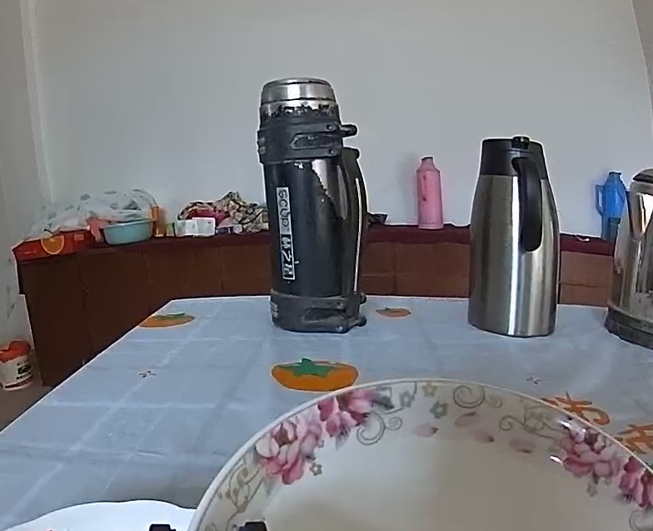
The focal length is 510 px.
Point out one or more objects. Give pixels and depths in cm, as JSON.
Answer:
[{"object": "black thermos", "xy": [310, 207], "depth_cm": 64.5}, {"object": "steel jug", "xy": [514, 241], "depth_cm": 63.8}]

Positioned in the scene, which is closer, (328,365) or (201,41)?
(328,365)

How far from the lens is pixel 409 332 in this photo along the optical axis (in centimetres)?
66.5

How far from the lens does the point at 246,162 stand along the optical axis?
274.5 centimetres

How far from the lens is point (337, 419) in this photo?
16.2 cm

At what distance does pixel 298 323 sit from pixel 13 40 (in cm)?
316.7

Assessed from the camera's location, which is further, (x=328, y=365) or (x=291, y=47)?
(x=291, y=47)

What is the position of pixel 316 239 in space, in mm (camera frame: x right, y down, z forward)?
(-11, -33, 650)

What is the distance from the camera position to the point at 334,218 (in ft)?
2.13

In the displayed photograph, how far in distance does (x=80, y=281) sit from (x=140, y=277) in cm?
34.9

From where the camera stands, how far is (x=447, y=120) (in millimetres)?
2603

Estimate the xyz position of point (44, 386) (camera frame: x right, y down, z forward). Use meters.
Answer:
(-1.627, 0.653, 2.589)

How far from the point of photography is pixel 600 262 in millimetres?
2267

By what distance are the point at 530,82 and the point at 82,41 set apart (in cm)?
252.3

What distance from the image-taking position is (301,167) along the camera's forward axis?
0.64 m

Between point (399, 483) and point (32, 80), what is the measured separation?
339.1 centimetres

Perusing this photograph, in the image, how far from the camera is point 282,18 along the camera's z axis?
2594 mm

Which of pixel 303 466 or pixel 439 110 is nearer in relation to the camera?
pixel 303 466
